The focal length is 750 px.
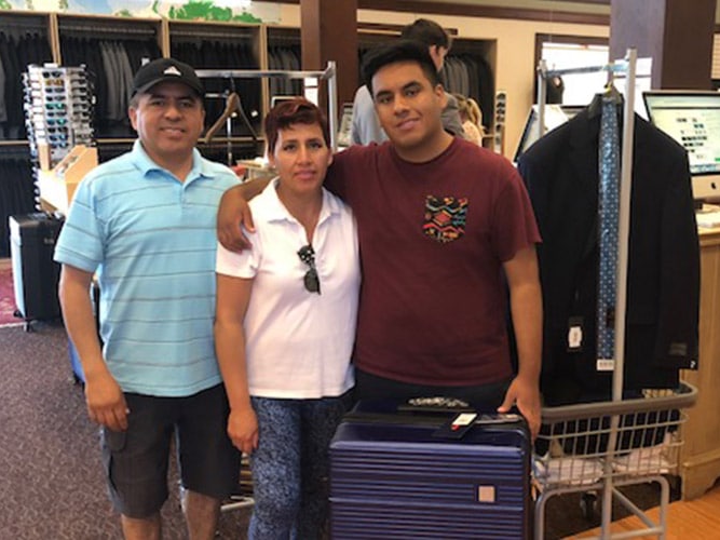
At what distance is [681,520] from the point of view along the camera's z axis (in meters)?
2.71

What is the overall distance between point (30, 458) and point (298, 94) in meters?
5.38

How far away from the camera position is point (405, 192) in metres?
1.71

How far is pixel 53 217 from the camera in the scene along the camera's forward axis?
498 cm

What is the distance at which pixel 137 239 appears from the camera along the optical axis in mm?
1770

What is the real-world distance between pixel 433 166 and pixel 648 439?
3.23ft

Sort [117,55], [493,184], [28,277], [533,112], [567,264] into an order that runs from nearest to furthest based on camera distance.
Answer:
[493,184], [567,264], [533,112], [28,277], [117,55]

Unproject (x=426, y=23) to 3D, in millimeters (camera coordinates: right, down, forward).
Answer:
(299, -1103, 3343)

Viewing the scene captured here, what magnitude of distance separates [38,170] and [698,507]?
16.6 feet

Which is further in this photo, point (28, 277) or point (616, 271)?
point (28, 277)

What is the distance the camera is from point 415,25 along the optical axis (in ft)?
11.0

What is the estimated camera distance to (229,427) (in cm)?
178

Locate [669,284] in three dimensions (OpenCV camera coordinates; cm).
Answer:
(82, 4, 198)

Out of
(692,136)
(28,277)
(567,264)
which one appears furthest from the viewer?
(28,277)

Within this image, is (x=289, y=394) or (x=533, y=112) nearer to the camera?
(x=289, y=394)

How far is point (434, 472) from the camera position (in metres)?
1.53

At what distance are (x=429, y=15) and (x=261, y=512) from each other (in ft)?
26.8

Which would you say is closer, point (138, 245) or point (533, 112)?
point (138, 245)

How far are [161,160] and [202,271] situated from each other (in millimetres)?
292

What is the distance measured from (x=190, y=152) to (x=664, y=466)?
1.53 metres

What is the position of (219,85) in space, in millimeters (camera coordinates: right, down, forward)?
(-1389, -1821, 7376)

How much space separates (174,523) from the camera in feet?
8.69

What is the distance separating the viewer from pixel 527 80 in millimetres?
9665
